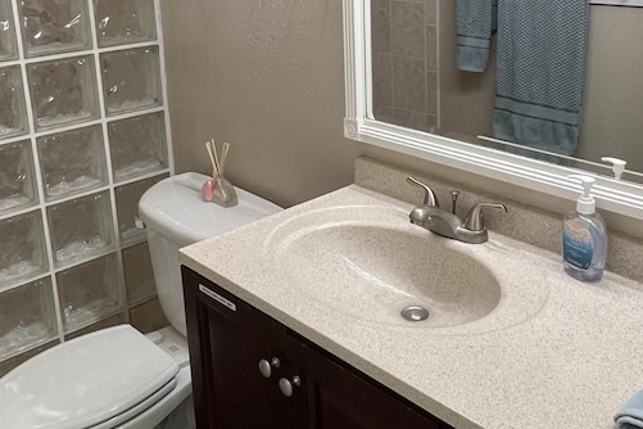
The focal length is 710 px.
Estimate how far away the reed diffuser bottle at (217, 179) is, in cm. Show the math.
Edge pixels: (226, 142), (225, 207)
True size ≈ 17.1 cm
Apparent size = √((226 - 225)² + (207 - 142)²) = 65 px
Depth = focal length × true size / apparent size = 710 × 17.1 / 65 = 186.8 cm
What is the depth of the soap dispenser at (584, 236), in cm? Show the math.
Edge pixels: (584, 176), (584, 282)
True size ≈ 17.3 cm
Apparent size = 282 - 176 = 106 px
Depth = focal length × true size / apparent size = 710 × 17.3 / 106 = 115.9 cm
